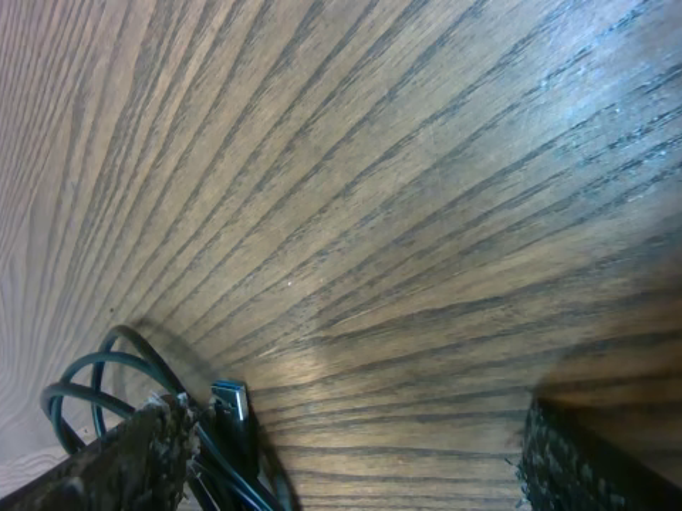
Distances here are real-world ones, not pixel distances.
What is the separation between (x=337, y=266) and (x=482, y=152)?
0.158 feet

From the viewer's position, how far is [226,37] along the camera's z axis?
11.8 cm

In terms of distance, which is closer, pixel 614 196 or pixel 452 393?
pixel 614 196

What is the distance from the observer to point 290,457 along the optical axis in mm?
161

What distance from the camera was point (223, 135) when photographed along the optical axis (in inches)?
5.15

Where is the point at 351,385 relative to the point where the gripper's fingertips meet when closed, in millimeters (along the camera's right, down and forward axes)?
(-2, 2, 34)

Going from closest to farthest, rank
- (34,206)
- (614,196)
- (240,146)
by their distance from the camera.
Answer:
(614,196) < (240,146) < (34,206)

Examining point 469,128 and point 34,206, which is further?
point 34,206

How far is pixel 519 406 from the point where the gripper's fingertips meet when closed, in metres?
0.033

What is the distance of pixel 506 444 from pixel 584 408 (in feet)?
0.072

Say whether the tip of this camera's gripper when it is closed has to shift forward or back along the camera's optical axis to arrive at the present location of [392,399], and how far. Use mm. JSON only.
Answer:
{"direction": "forward", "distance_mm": 25}

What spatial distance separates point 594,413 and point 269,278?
90mm

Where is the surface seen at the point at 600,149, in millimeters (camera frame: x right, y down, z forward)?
(42, -17, 72)

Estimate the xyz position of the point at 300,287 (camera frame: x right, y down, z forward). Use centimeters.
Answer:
(-1.1, 0.9, 13.0)

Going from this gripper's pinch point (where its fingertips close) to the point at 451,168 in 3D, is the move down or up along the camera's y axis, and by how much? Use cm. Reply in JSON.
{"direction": "up", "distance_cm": 5.2}

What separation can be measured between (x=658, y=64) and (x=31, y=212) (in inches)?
11.04

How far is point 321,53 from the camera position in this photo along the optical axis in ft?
0.332

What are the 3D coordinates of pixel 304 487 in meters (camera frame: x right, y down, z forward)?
(-0.012, 0.081, 0.161)

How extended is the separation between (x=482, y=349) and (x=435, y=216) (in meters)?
0.031

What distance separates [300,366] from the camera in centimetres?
14.1

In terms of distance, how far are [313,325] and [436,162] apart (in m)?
0.062

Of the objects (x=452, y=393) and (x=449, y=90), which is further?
(x=452, y=393)

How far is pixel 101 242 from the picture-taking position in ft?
0.675

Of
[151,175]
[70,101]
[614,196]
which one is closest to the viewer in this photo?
[614,196]

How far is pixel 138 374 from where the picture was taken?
225mm

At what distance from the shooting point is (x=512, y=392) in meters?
0.096

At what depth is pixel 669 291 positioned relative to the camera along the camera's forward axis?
0.235 ft
